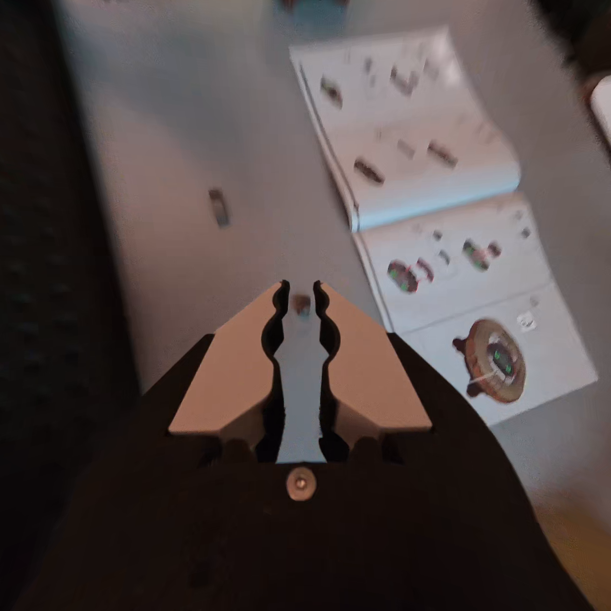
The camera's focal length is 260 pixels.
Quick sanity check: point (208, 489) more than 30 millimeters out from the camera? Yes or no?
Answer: yes
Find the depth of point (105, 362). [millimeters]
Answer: 173 millimeters
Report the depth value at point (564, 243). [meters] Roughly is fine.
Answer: 0.25 meters
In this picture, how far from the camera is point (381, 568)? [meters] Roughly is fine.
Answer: 0.04 meters
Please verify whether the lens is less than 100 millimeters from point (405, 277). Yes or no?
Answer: no
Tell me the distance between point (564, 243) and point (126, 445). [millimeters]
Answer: 365 millimeters
